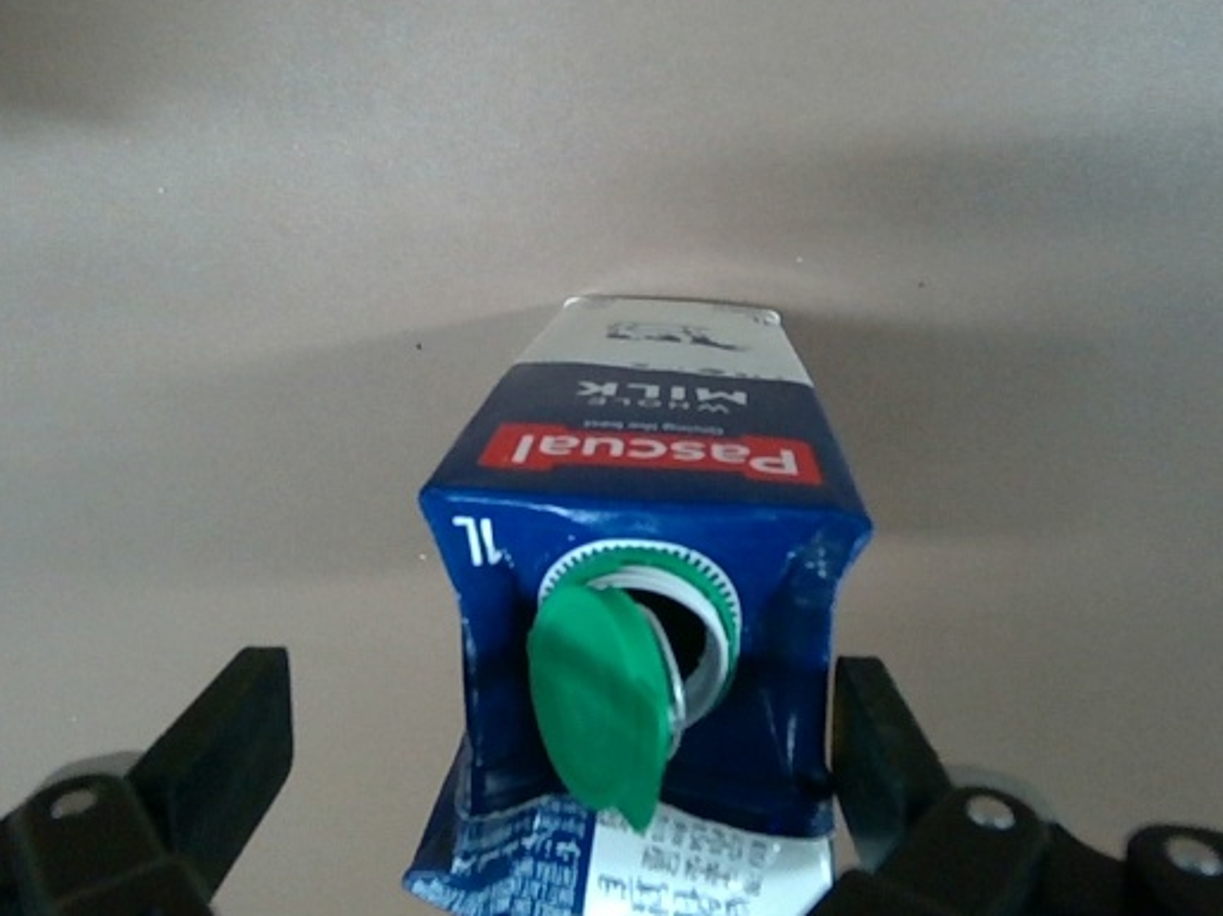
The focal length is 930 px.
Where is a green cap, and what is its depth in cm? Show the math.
Position in the image: (600, 681)
Endpoints: (600, 588), (600, 807)
Size in the image = 807 - 588 = 219 px
Real size ≈ 3.2 cm
Depth = focal length · real size / size in the image = 930 · 3.2 / 219 = 13.6 cm
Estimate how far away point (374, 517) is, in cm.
34.9
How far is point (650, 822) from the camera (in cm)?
13.0
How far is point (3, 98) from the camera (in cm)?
31.9
